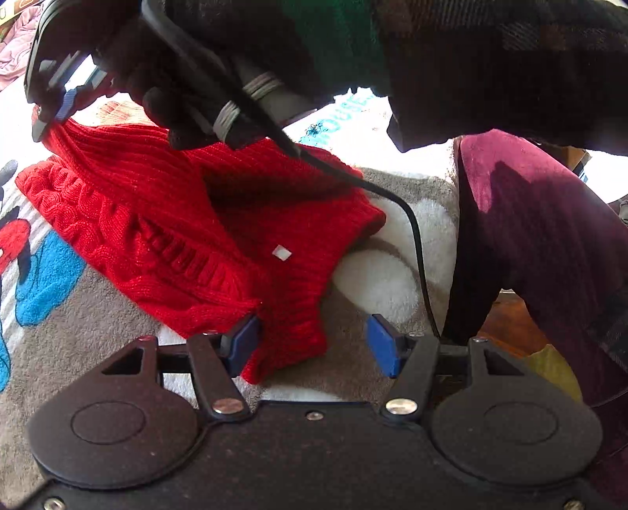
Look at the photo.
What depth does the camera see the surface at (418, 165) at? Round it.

12 in

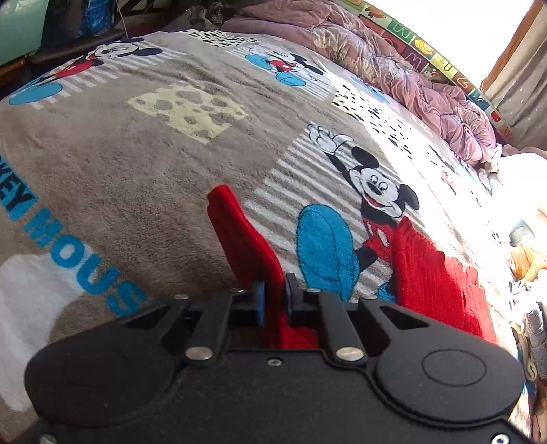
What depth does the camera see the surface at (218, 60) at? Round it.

19 in

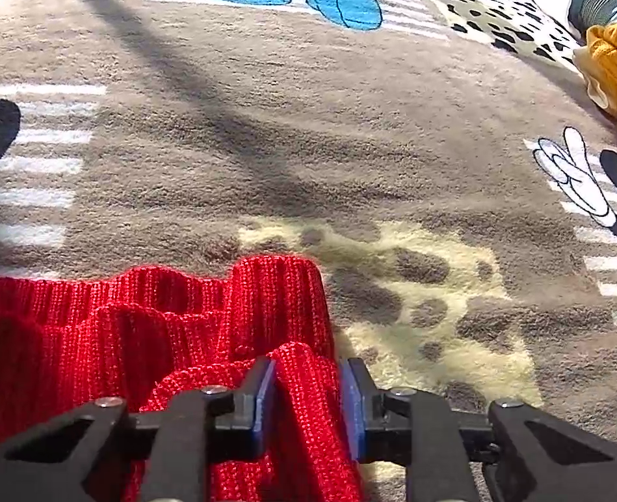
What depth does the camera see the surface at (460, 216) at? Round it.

11 in

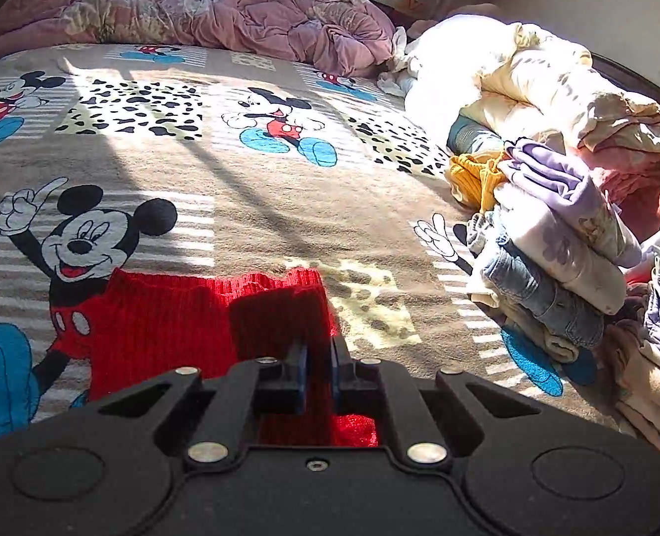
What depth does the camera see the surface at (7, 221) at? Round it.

12 in

